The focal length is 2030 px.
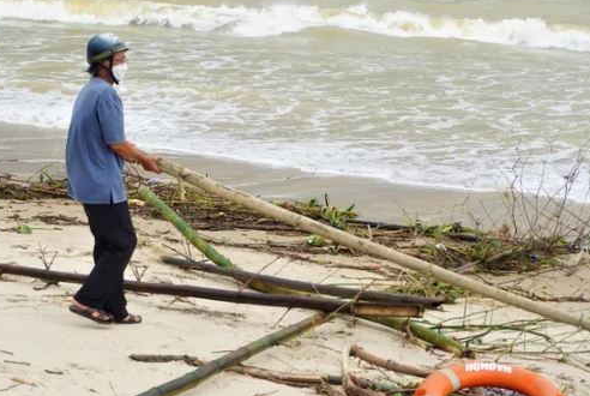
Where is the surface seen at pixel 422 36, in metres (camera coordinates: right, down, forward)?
(2.55, -3.21, 40.40)

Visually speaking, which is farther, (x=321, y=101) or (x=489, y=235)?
(x=321, y=101)

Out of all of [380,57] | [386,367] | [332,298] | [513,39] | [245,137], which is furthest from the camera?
[513,39]

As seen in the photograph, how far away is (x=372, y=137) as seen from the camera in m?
22.4

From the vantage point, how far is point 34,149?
2095cm

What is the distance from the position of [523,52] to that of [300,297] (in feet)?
86.5

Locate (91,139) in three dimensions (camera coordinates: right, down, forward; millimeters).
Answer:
(-969, -277, 9661)

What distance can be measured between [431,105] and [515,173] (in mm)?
6852

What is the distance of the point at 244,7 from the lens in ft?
160

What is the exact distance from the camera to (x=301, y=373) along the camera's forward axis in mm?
8725

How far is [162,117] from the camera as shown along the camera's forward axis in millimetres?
24781

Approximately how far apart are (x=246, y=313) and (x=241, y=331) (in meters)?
0.64

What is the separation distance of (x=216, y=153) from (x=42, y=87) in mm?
7658

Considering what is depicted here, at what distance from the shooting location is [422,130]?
23.0m

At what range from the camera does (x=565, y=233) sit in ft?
49.8

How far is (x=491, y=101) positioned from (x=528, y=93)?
1424mm

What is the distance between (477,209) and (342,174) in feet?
8.11

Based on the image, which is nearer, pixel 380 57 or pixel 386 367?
pixel 386 367

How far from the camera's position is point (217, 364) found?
836 cm

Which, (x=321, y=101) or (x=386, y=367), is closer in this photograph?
(x=386, y=367)

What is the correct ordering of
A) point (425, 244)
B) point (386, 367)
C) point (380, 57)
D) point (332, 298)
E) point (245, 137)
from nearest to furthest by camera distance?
point (386, 367), point (332, 298), point (425, 244), point (245, 137), point (380, 57)

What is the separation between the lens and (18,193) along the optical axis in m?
16.1

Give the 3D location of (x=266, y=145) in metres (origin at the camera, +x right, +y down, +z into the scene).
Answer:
(-0.30, -0.56, 21.67)
